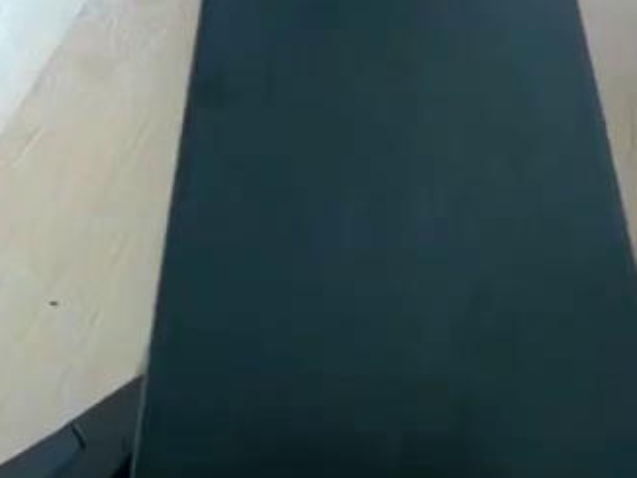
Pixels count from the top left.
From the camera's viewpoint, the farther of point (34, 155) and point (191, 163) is point (34, 155).
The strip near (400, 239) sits 7.2 cm from the camera.
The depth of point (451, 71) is 8.2 cm.
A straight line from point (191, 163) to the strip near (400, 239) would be 2.6 cm long.
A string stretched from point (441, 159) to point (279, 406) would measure 3.5 cm.
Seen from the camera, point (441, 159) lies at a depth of 7.7 cm.
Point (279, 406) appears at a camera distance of 6.3 cm.
